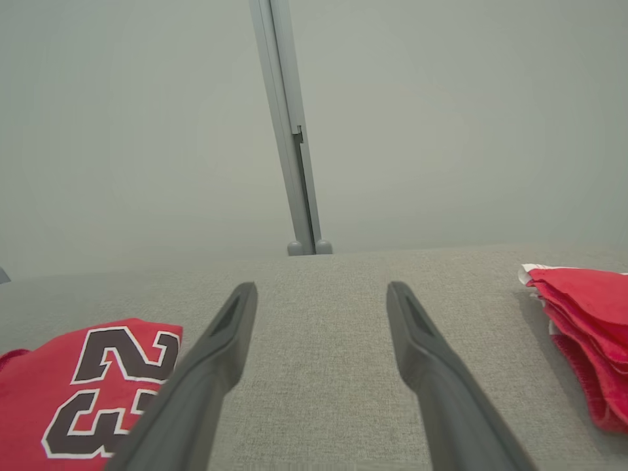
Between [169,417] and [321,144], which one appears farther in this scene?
[321,144]

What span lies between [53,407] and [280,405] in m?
0.154

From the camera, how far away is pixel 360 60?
62.4 centimetres

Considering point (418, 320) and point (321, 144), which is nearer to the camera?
point (418, 320)

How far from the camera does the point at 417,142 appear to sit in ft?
2.195

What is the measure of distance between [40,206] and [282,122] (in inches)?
28.52

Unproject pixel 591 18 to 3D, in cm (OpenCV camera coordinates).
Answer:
(46.5, -36.5, 54.4)

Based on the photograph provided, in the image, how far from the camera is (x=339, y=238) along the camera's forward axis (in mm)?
790

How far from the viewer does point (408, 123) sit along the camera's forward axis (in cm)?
65.6

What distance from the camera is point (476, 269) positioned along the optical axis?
0.371 metres

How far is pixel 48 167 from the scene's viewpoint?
822mm

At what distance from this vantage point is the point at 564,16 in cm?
54.9

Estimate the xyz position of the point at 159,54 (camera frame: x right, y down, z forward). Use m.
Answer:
(-0.317, -0.368, 0.676)

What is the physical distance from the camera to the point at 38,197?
865mm

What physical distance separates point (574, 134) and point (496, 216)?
0.202 metres

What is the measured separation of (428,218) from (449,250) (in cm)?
32.1

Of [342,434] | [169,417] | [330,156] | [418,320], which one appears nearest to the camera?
[169,417]

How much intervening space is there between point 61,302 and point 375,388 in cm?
44.3

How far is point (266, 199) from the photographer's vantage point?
0.777 meters

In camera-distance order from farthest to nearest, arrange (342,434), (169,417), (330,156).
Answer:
(330,156) > (342,434) > (169,417)

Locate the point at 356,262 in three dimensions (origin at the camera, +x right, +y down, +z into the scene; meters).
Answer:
(0.053, 0.035, 0.424)

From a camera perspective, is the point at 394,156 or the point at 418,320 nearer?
the point at 418,320

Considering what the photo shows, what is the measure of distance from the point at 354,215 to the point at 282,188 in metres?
0.177
